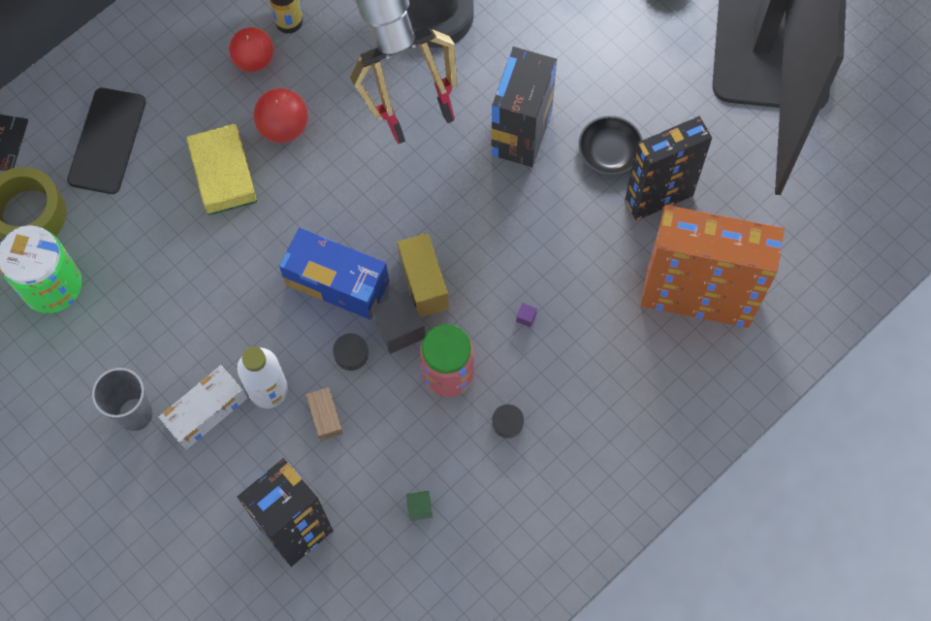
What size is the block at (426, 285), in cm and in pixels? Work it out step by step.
Actual span ≈ 10.8 cm
Endpoints: (411, 238), (435, 313)
Span in pixels = √((435 - 411)² + (313 - 238)²) = 79 px
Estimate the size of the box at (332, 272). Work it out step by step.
Actual span ≈ 14.1 cm
Endpoints: (286, 253), (382, 293)
Span in pixels = √((382 - 286)² + (293 - 253)²) = 104 px
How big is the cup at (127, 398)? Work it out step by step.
Actual span ≈ 8.6 cm
Endpoints: (98, 379), (151, 415)
Span in pixels = √((151 - 98)² + (415 - 379)²) = 64 px
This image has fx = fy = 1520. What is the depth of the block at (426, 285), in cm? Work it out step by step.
Distance from the camera = focal length · actual span / span in pixels = 1520 · 10.8 / 79 = 207.8 cm
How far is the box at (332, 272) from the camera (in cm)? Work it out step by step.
Distance from the camera = focal length · actual span / span in pixels = 1520 · 14.1 / 104 = 206.1 cm
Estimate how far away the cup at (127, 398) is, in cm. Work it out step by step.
Distance from the camera = focal length · actual span / span in pixels = 1520 · 8.6 / 64 = 204.2 cm
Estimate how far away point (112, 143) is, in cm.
220.4
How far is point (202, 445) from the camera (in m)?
2.062
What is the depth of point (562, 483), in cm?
203.9
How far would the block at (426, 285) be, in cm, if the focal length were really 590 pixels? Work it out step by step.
Distance from the camera = focal length · actual span / span in pixels = 590 · 10.8 / 79 = 80.7 cm
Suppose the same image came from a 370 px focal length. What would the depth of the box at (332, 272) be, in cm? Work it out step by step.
Distance from the camera = focal length · actual span / span in pixels = 370 · 14.1 / 104 = 50.2 cm
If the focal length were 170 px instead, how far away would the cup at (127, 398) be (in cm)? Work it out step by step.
Distance from the camera = focal length · actual span / span in pixels = 170 · 8.6 / 64 = 22.8 cm
